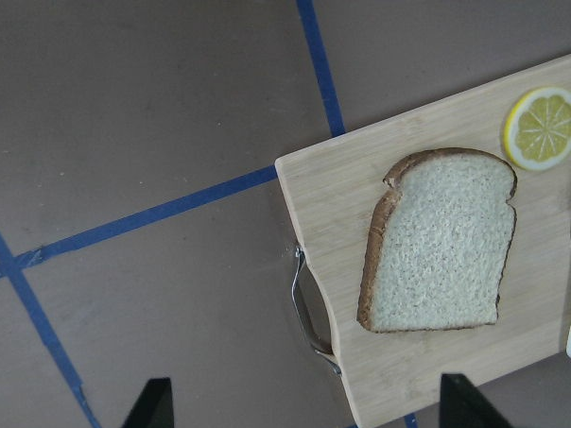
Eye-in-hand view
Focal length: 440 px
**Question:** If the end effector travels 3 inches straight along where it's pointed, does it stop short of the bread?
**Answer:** Yep.

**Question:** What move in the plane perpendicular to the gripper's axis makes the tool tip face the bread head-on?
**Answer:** 4.2 inches to the right; 1.6 inches up.

